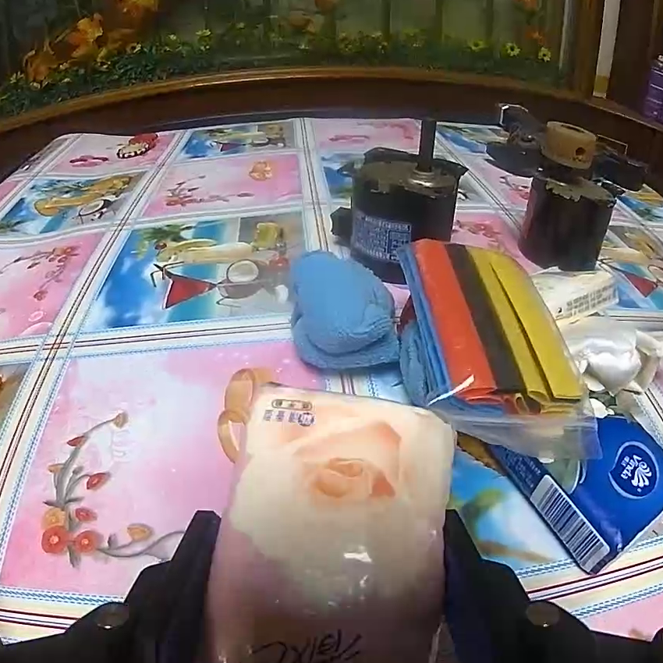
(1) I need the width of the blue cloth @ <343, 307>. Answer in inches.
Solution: Approx. 1.6 in
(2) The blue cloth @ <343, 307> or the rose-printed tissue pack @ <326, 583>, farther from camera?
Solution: The blue cloth
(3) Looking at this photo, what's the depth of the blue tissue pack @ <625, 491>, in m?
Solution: Approx. 0.138 m
